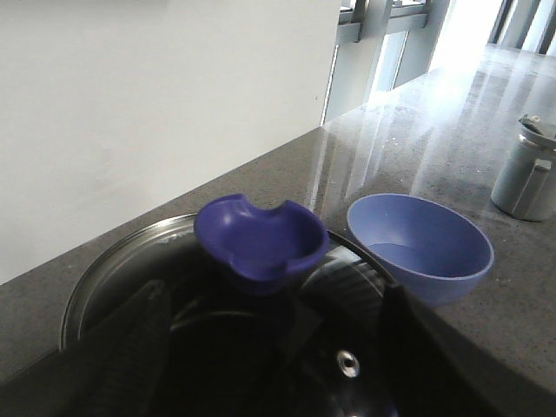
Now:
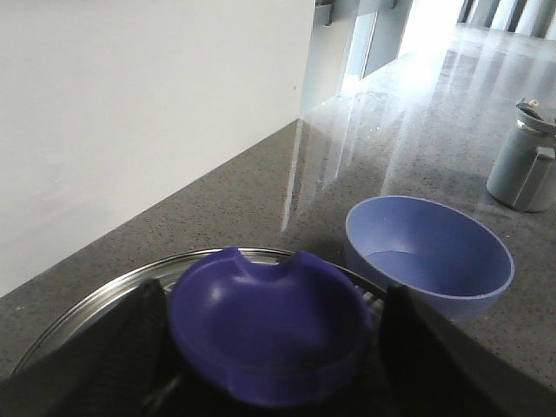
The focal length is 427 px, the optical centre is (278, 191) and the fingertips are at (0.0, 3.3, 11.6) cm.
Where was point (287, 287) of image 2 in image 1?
[276, 223]
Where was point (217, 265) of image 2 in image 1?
[229, 203]
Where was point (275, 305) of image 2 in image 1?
[267, 232]
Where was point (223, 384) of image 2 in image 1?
[226, 259]
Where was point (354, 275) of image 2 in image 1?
[341, 238]
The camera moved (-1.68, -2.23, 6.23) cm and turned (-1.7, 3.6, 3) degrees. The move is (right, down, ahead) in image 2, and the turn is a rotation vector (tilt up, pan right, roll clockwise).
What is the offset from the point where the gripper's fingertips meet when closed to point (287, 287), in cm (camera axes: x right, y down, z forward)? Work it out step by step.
Same point in image 1: (276, 223)
Lens distortion: small
Without the rotation = (276, 223) rotated by (1.7, -3.6, -3) degrees = (251, 211)
Disparity in y = 211 - 287 = -76 px
Pixels from centre = 211 - 191 = 20 px
Depth = (focal length * move down - pixels from centre * move ahead) / disparity = (427 * (-2.23) - 20 * 6.23) / (-76) = (-952.21 - 124.6) / (-76) = -1076.81 / (-76) = 14.2 cm
Right of the camera = (x - centre x) * depth / focal length = (287 - 278) * 14.2 / 427 = 0.3 cm
Down from the camera = (y - centre y) * depth / focal length = (287 - 191) * 14.2 / 427 = 3.2 cm
Offset = (right, down, depth) - fingertips = (0.3, 3.2, 14.2) - (0.0, 3.3, 11.6) = (0.3, -0.1, 2.6) cm
Between the fingers? no
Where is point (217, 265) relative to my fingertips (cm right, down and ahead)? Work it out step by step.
Same point in image 1: (229, 203)
Lens distortion: small
Without the rotation = (229, 203) rotated by (1.7, -3.6, -3) degrees = (202, 194)
Disparity in y = 194 - 265 = -71 px
Pixels from centre = 194 - 191 = 3 px
Depth = (focal length * move down - pixels from centre * move ahead) / disparity = (427 * (-2.23) - 3 * 6.23) / (-71) = (-952.21 - 18.69) / (-71) = -970.9 / (-71) = 13.7 cm
Right of the camera = (x - centre x) * depth / focal length = (217 - 278) * 13.7 / 427 = -2.0 cm
Down from the camera = (y - centre y) * depth / focal length = (265 - 191) * 13.7 / 427 = 2.4 cm
Offset = (right, down, depth) - fingertips = (-2.0, 2.4, 13.7) - (0.0, 3.3, 11.6) = (-2.0, -0.9, 2.1) cm
Between the fingers? no
